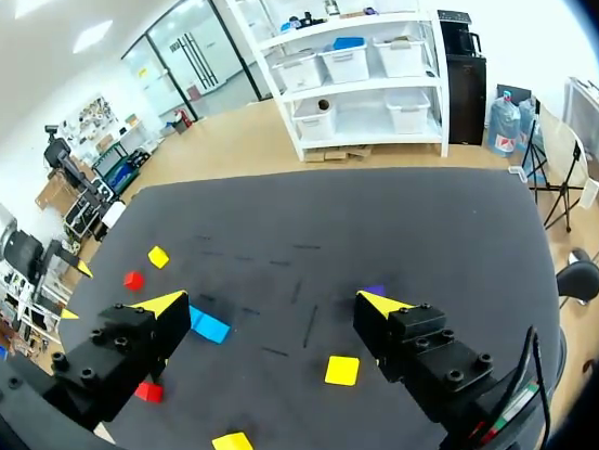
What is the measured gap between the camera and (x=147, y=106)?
341.3 cm

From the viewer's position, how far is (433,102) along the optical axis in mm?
1257

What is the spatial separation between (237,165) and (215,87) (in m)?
2.113

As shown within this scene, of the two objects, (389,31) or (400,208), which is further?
(389,31)

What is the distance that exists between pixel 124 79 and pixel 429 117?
4.926 m

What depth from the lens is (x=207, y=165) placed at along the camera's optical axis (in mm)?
2332

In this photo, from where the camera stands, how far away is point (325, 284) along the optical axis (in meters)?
0.299

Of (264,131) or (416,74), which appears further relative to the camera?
(264,131)

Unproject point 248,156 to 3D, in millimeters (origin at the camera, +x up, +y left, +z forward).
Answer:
(666, 491, 2130)

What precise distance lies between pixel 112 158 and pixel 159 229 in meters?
4.187

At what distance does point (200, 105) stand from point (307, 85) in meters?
3.087

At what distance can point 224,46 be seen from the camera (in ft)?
8.131

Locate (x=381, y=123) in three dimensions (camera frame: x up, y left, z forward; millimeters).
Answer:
(722, -606, 1461)

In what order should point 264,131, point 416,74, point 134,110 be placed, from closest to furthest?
point 416,74 < point 264,131 < point 134,110

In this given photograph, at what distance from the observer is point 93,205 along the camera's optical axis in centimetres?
216.9

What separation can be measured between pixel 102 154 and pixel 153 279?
4.309m

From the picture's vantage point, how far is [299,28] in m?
1.085

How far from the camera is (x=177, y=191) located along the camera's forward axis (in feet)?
2.031

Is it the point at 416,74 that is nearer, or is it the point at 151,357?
the point at 151,357

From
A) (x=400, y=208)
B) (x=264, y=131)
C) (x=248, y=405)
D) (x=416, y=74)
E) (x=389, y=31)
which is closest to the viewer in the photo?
(x=248, y=405)

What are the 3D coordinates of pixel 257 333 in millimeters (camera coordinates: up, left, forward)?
(-147, 54, 280)

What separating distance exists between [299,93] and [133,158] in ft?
11.664

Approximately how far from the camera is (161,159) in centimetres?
314.9
